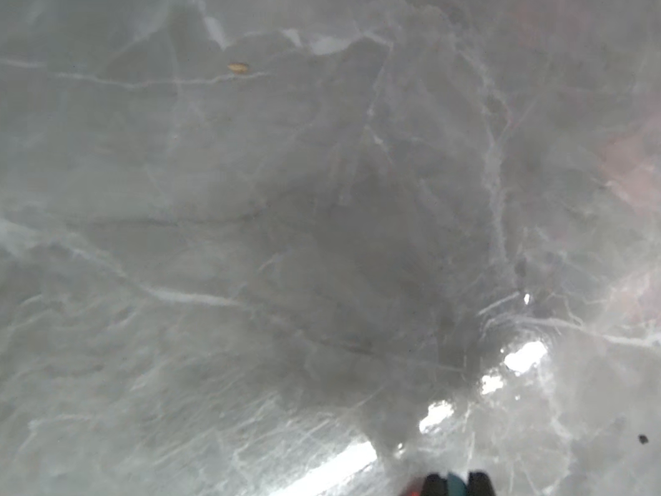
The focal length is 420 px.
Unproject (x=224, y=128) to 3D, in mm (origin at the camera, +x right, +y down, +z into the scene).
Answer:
(-26, -29, 123)

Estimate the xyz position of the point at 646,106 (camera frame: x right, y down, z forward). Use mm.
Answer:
(99, -42, 113)

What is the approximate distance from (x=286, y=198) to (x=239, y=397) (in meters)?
0.055

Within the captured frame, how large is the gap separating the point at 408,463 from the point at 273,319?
5.9 cm

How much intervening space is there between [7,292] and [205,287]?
4.6 cm

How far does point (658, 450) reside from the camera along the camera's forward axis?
12.3 centimetres

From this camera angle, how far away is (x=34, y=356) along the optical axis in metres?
0.132

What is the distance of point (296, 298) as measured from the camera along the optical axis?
0.126m

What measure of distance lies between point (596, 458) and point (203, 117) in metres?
0.157

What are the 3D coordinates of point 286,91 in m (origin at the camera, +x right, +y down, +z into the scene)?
(-0.010, -0.039, 0.121)

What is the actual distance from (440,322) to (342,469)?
52 millimetres

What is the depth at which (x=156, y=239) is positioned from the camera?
5.00 inches

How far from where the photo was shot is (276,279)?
12.6 cm

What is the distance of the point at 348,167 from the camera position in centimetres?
12.2

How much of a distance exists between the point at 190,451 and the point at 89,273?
5.2 centimetres

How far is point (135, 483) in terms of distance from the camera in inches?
5.26

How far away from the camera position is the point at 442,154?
11.9 centimetres

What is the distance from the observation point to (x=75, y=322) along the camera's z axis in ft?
0.428
